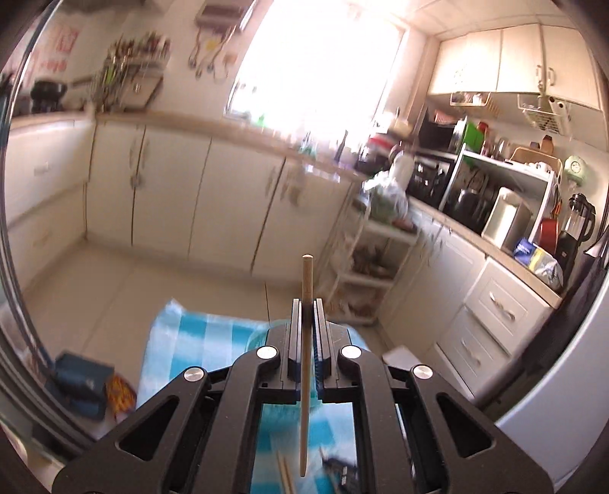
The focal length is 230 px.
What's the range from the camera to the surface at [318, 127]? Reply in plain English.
The camera sees the surface at [318, 127] at a depth of 154.4 cm.
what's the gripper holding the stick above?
a blue and white checked cloth
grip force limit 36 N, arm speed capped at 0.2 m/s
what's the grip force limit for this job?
The grip force limit is 36 N.
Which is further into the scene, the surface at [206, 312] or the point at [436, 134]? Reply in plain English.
Comparing the surface at [206, 312] with the point at [436, 134], the object at greater depth is the point at [436, 134].
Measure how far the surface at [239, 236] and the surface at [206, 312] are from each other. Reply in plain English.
The real-world distance between the surface at [239, 236] and the surface at [206, 312] is approximately 43.0 cm.
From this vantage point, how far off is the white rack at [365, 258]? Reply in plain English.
The camera sees the white rack at [365, 258] at a depth of 116.8 cm.
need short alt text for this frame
A black gripper holds a thin wooden stick in a kitchen with pale cabinets.
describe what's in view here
A wide-angle view of a kitchen with pale cabinets, a bright window and cluttered counters, with a two-jaw gripper holding a wooden stick upright over a checked cloth.
